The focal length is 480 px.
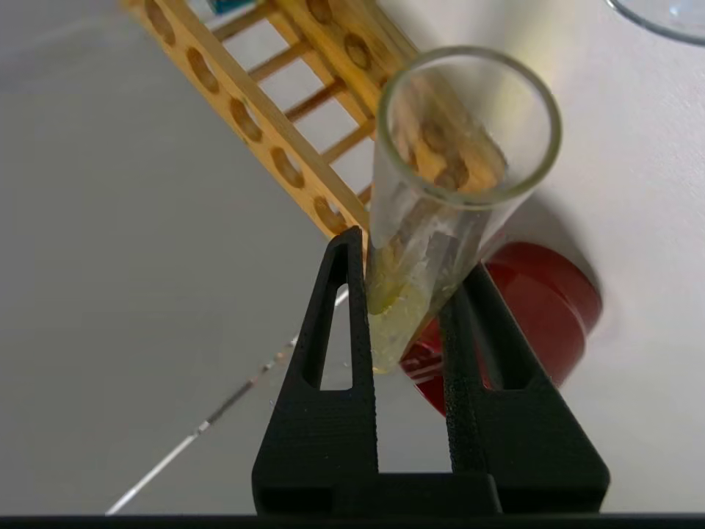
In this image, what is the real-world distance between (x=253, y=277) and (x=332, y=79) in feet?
0.650

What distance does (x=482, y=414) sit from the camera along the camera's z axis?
0.255ft

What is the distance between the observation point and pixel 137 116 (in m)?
0.408

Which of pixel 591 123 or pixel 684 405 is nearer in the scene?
pixel 591 123

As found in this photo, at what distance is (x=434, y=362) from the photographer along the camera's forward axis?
11.05 inches

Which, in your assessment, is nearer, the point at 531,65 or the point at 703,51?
the point at 703,51

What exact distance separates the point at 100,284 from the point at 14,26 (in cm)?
22.8

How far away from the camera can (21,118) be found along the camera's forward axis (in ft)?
1.253

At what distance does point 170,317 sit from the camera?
0.389 metres

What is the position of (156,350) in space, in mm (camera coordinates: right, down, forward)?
(-157, 69, 381)

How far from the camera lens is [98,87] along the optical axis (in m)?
0.403

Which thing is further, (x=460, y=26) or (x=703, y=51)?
(x=460, y=26)

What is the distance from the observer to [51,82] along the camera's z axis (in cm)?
39.3

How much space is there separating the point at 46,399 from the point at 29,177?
6.84 inches

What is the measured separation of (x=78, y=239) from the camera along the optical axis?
379 millimetres

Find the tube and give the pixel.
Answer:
[452,184]

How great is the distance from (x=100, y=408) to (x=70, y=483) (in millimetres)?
56

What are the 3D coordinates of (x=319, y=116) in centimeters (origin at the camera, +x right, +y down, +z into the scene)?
(-2.3, -10.7, 34.0)
